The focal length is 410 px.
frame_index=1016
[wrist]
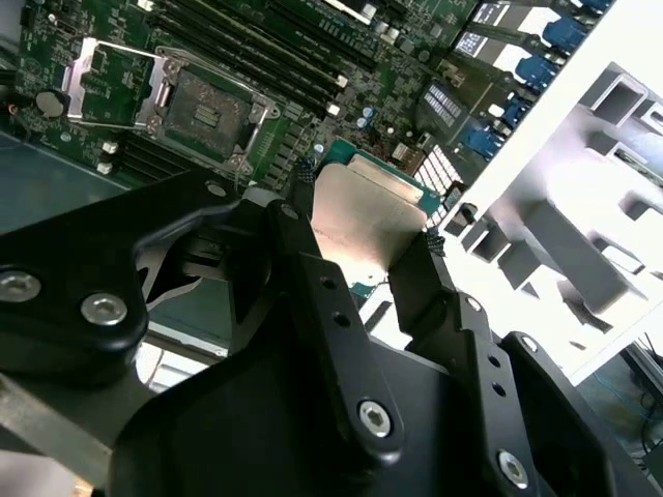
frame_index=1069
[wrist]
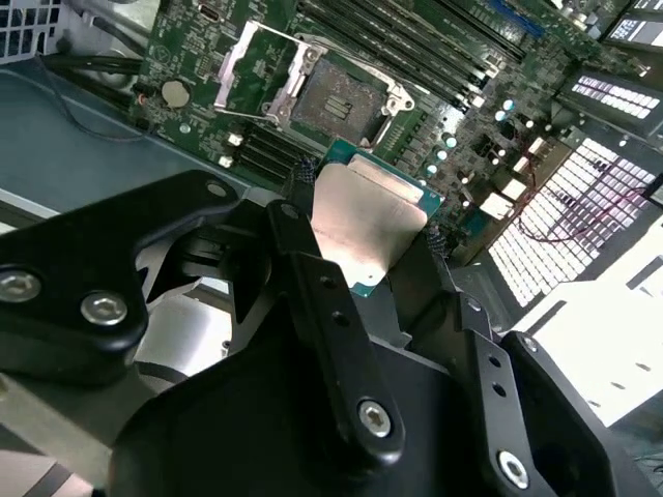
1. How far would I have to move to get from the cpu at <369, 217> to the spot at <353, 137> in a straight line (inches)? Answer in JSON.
{"value_in": 7.8}
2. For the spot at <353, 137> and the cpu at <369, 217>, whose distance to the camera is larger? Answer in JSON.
{"value": "spot at <353, 137>"}
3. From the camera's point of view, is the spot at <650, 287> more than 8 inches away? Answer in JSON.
{"value": true}
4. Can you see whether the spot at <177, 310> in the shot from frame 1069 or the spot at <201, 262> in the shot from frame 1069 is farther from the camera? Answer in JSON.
{"value": "spot at <177, 310> in the shot from frame 1069"}
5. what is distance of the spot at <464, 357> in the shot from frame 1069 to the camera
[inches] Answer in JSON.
{"value_in": 3.6}
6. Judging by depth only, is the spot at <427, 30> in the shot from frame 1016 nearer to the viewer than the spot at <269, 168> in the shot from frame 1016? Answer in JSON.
{"value": true}
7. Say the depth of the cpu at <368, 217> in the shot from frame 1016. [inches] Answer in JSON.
{"value_in": 5.7}
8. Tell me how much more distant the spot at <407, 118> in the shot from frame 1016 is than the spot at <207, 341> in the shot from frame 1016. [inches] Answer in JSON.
{"value_in": 2.8}
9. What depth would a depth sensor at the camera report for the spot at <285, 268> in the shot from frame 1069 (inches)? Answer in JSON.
{"value_in": 3.5}
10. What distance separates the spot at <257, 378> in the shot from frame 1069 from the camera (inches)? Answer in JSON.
{"value_in": 2.7}
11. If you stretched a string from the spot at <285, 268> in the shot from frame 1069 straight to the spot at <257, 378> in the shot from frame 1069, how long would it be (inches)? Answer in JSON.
{"value_in": 1.1}
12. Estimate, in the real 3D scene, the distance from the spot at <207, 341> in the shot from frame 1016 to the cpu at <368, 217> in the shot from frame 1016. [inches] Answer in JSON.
{"value_in": 6.5}
